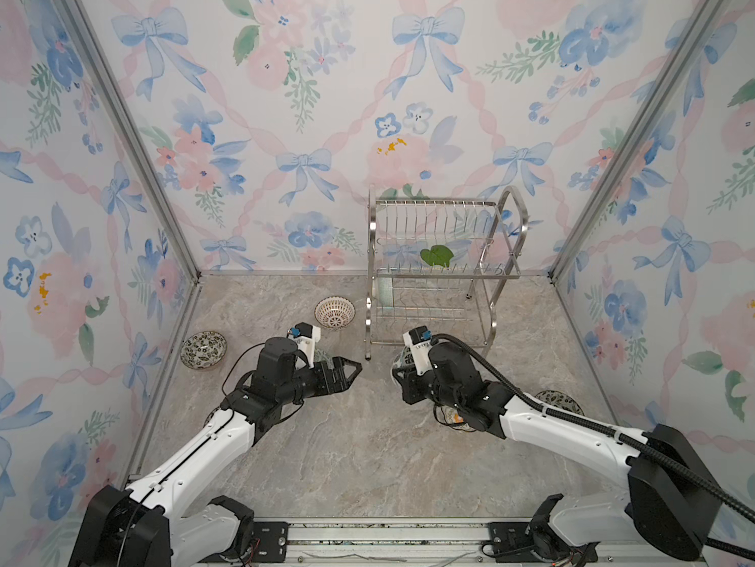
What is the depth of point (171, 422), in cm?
91.7
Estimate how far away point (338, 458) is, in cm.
86.4
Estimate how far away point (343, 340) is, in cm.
106.6
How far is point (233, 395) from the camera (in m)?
0.612
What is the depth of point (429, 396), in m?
0.726
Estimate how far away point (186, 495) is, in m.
0.458
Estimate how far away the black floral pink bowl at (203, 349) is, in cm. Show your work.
Real span ≈ 12.2 cm
Opposite edges: (186, 366), (220, 332)
Apparent span = sqrt((220 - 186)^2 + (366 - 332)^2) = 48 px
Focal length ≈ 380 px
Distance = focal length * real span / apparent span = 380 * 12.2 / 48 = 96.6 cm
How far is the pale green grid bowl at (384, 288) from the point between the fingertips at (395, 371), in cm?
27.0
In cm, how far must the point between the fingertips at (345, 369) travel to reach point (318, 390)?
10.5
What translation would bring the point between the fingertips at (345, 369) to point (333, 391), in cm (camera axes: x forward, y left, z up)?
-9.9, 2.1, -2.7
